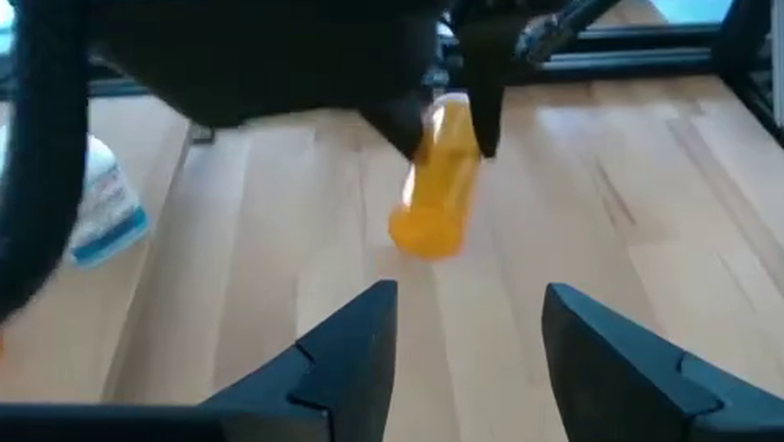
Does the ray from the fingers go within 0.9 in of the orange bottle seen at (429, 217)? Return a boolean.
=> true
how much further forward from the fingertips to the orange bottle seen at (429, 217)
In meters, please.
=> It's 0.06 m.
